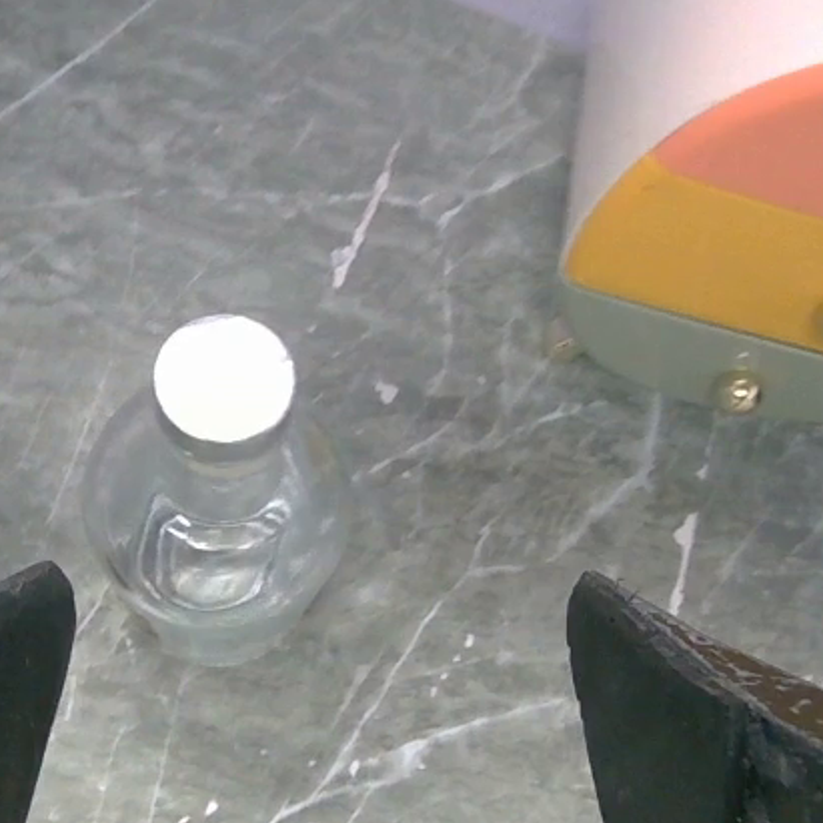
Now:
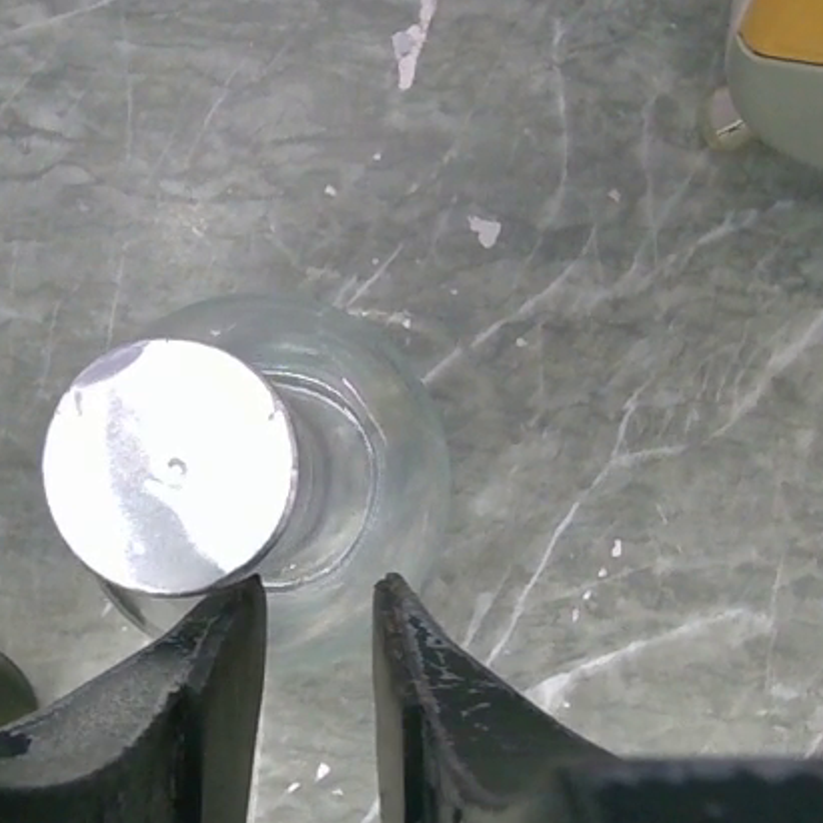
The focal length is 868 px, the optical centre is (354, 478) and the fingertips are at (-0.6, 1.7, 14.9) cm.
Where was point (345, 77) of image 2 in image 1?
[295, 272]
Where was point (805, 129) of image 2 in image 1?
[611, 344]
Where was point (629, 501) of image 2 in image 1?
[480, 604]
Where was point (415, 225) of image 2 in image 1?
[335, 380]
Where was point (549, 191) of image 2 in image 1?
[435, 370]
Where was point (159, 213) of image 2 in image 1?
[142, 343]
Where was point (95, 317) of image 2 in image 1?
[76, 412]
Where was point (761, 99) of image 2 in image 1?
[581, 318]
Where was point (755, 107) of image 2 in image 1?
[578, 324]
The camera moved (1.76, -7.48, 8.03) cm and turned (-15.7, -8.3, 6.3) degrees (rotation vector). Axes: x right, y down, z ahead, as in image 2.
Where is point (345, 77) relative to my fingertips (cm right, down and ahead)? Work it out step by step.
Match in image 1: (295, 272)
Lens distortion: small
Corrected for the turn = (295, 272) rotated by (15.7, 8.3, -6.3) degrees = (383, -2)
Disparity in y = -2 − 77 = -79 px
Pixels from centre = -2 − 478 = -480 px
Depth = (focal length × move down − pixels from centre × move ahead) ÷ disparity = (868 × (-7.48) − (-480) × 8.03) ÷ (-79) = (-6492.64 − (-3854.4)) ÷ (-79) = -2638.24 ÷ (-79) = 33.4 cm
Right of the camera = (x − centre x) × depth ÷ focal length = (345 − 354) × 33.4 ÷ 868 = -0.3 cm
Down from the camera = (y − centre y) × depth ÷ focal length = (77 − 478) × 33.4 ÷ 868 = -15.4 cm
Offset = (right, down, depth) − fingertips = (-0.3, -15.4, 33.4) − (-0.6, 1.7, 14.9) = (0.3, -17.1, 18.5) cm
Would closing now pinch that exact spot? no
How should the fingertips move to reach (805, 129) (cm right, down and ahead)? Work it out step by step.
Match in image 1: (611, 344)
Lens distortion: small
Corrected for the turn = (611, 344) rotated by (15.7, 8.3, -6.3) degrees = (754, 26)
Disparity in y = 26 − 129 = -103 px
Pixels from centre = 26 − 478 = -452 px
Depth = (focal length × move down − pixels from centre × move ahead) ÷ disparity = (868 × (-7.48) − (-452) × 8.03) ÷ (-103) = (-6492.64 − (-3629.56)) ÷ (-103) = -2863.08 ÷ (-103) = 27.8 cm
Right of the camera ≈ 14.7 cm
Down from the camera ≈ -11.3 cm
Offset = (right, down, depth) − fingertips = (14.7, -11.3, 27.8) − (-0.6, 1.7, 14.9) = (15.3, -13.0, 12.9) cm
Would closing now pinch that exact spot? no
